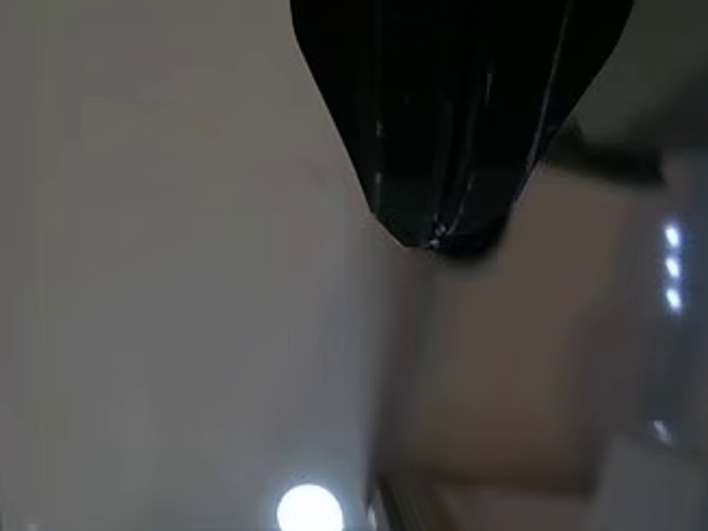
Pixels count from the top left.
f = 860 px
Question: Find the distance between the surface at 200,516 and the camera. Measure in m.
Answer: 0.669 m from the camera.

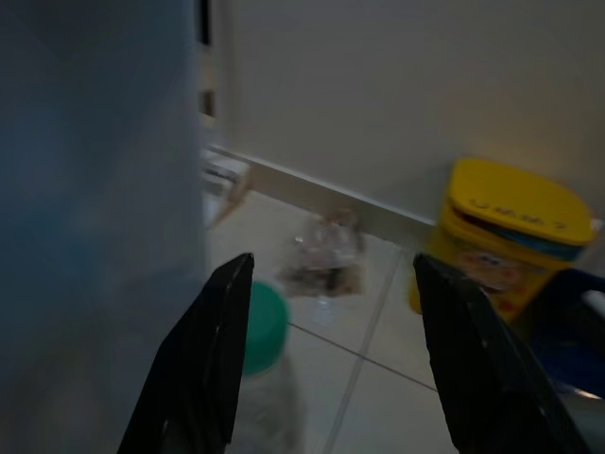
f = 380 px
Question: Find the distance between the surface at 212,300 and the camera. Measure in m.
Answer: 0.081 m from the camera.

